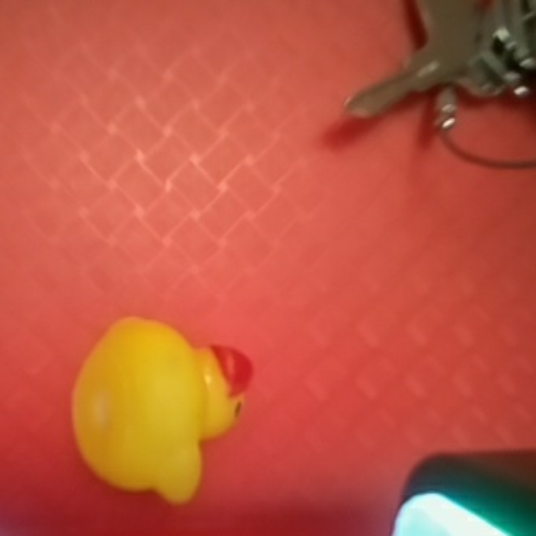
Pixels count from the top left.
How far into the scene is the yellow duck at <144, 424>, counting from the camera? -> That's 9.2 cm.
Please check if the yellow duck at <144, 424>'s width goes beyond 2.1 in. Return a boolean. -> false
